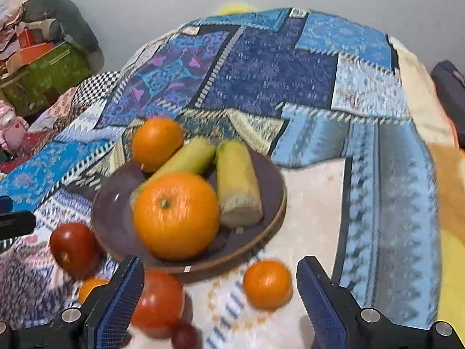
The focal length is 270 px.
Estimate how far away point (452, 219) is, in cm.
16.4
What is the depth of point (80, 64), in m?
1.384
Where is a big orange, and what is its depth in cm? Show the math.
Position in the image: (176, 213)
Endpoints: (138, 236), (217, 197)
Span in pixels = √((217 - 138)² + (236 - 197)²) = 88 px
True span ≈ 6.5 cm
Depth = focal length × true span / span in pixels = 270 × 6.5 / 88 = 19.9 cm
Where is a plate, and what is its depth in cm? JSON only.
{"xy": [112, 215], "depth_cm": 25.7}
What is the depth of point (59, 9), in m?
1.088
